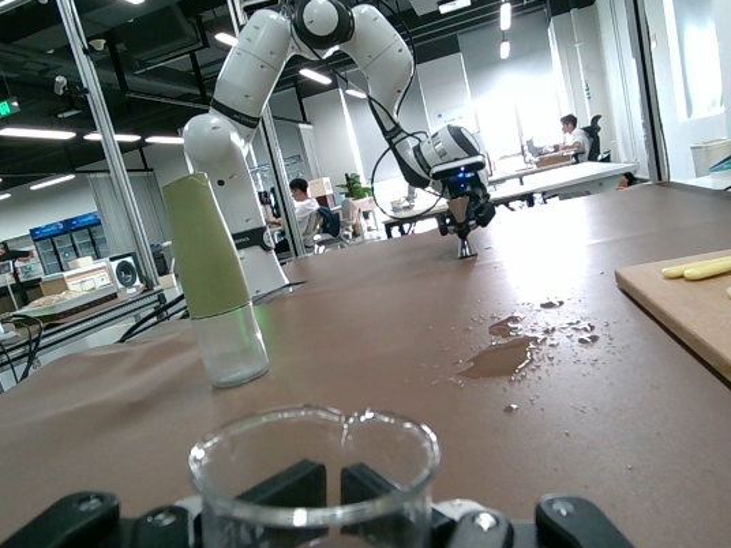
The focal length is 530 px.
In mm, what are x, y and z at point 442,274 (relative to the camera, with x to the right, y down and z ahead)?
(137, 1, 935)

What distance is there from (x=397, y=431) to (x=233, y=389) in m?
0.48

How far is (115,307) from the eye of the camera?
1.86 m

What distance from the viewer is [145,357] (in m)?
0.82

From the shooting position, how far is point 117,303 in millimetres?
1905

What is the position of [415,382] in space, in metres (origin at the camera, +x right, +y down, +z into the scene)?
(0.045, 0.097, 0.472)

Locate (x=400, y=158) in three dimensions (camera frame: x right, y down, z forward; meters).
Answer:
(0.074, -0.245, 1.126)

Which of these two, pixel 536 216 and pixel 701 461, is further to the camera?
pixel 536 216

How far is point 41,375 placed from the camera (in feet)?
2.74

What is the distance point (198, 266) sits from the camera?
1.875ft

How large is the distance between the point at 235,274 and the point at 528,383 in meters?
0.34

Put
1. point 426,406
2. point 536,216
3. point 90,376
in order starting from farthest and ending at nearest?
point 536,216 > point 90,376 > point 426,406

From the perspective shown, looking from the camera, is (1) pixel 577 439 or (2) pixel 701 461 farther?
(1) pixel 577 439

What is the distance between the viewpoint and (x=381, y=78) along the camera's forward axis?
110.1cm

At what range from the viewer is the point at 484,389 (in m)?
0.42

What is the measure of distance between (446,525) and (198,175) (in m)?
0.53

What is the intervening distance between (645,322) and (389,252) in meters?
0.95

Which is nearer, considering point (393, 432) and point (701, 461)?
point (393, 432)

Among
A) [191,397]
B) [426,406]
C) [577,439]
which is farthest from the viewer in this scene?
[191,397]

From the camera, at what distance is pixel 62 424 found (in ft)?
1.94

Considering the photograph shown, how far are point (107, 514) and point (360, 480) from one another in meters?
0.06

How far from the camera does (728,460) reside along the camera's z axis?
0.868 ft

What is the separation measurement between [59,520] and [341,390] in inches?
16.00
